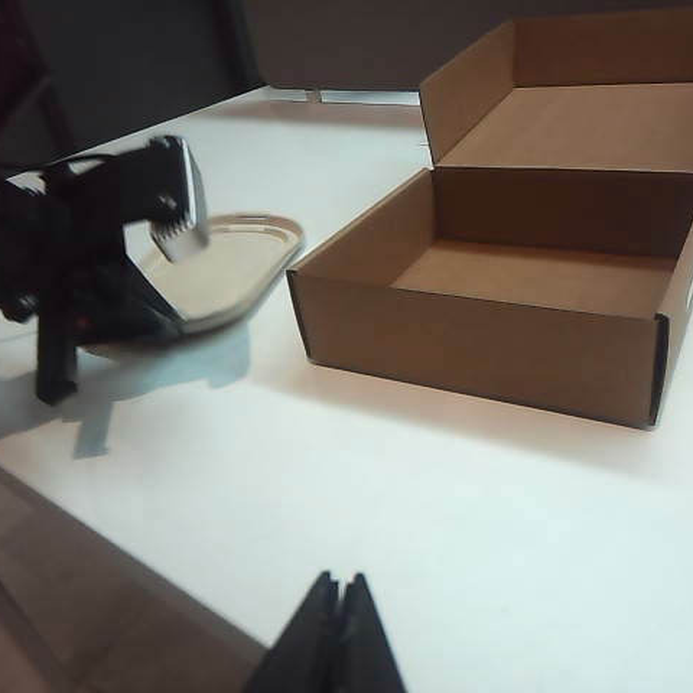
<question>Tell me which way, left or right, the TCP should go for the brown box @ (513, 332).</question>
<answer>Right</answer>
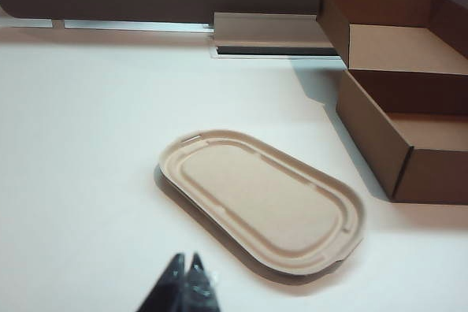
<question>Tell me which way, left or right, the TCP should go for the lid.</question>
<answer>Right</answer>
